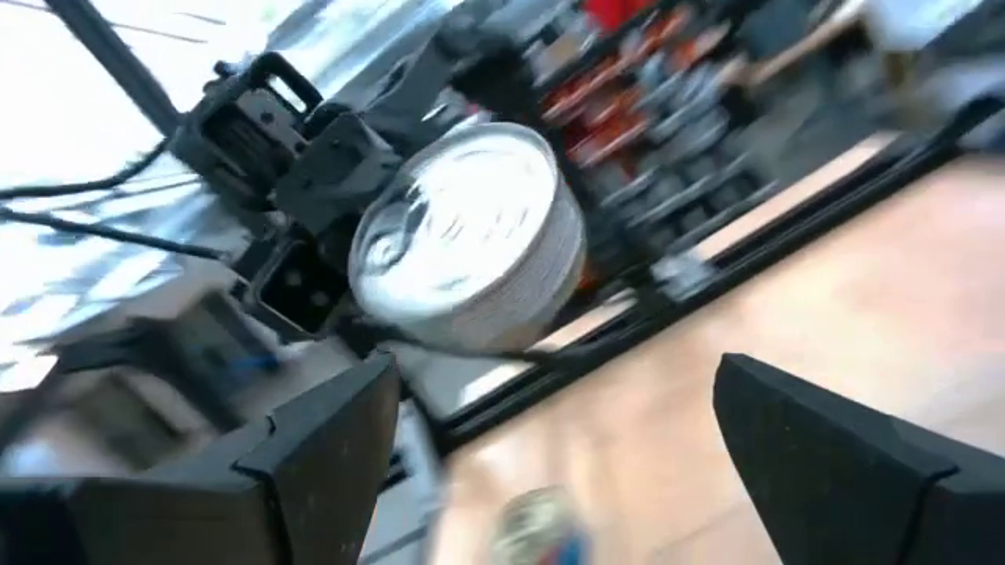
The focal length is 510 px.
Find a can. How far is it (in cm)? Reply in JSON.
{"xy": [539, 539], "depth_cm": 41.3}
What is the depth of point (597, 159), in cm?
216.7
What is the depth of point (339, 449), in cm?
7.6
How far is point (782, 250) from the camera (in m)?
0.612
